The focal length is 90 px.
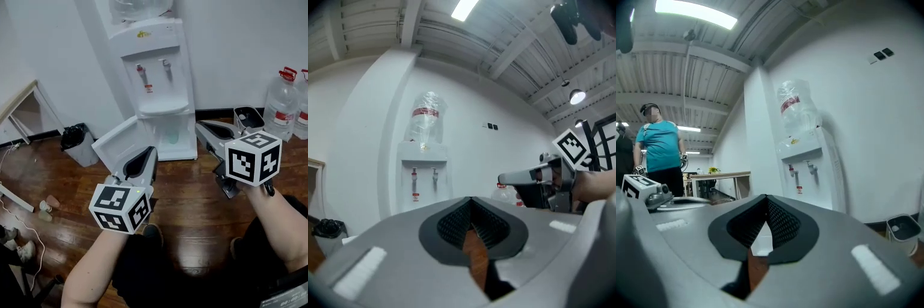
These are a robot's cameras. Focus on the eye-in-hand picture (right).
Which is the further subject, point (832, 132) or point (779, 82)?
point (779, 82)

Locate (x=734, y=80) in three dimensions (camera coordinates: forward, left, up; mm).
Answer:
(1869, 903, 1888)

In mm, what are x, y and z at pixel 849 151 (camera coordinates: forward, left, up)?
(606, -648, 18)

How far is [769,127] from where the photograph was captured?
37.94 inches

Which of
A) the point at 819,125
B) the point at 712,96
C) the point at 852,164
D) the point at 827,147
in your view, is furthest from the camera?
the point at 712,96

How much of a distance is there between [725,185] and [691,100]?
9.896 feet

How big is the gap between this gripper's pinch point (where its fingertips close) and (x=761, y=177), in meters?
0.971

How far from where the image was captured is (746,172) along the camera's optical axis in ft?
5.114

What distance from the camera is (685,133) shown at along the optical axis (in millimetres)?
3156

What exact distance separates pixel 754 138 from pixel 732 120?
1.948 meters

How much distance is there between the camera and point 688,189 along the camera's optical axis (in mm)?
3744

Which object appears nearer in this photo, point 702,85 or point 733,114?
point 702,85

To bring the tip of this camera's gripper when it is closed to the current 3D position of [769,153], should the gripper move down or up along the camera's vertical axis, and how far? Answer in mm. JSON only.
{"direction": "up", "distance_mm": 60}

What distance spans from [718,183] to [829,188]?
479.1cm

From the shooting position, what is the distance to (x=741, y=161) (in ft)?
6.907

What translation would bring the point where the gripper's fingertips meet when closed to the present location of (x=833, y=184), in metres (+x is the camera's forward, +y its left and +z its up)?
(0.237, -0.287, -0.084)

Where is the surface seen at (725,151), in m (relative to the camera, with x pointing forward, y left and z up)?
(3.024, 1.562, 0.070)

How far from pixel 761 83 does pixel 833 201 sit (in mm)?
1525

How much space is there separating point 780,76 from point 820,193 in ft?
5.285

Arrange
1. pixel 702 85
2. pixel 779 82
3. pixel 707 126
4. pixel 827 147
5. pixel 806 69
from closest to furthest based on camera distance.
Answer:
pixel 827 147 → pixel 806 69 → pixel 779 82 → pixel 702 85 → pixel 707 126

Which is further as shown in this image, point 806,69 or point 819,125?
point 806,69

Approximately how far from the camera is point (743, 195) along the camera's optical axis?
6.583 feet

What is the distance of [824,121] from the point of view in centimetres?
76.0

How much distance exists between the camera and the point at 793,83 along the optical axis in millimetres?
537

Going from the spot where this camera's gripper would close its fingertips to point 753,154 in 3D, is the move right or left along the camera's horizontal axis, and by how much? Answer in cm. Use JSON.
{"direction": "left", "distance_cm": 20.8}

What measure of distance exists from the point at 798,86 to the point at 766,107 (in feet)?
1.811

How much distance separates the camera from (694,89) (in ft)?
5.507
